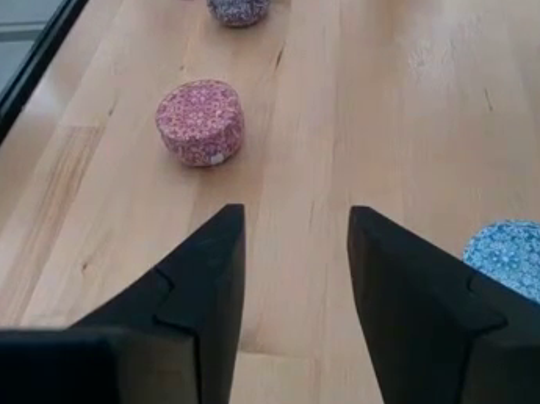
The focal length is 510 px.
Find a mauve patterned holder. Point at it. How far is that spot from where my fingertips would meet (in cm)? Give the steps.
Where the fingertips would meet: pixel (303, 227), depth ≈ 10.9 cm
Mauve patterned holder: pixel (199, 113), depth ≈ 36.1 cm
Forward = object depth - fingertip depth = 36.1 - 10.9 = 25.2 cm
Right of the fingertips ≈ -4.9 cm
Down from the fingertips ≈ -3.8 cm
Total distance = sqrt(forward^2 + right^2 + down^2) = sqrt(25.2^2 + (-4.9)^2 + (-3.8)^2) = 26.0 cm
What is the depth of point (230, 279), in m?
0.080
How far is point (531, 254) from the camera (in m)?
0.253
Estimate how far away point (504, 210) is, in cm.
31.5
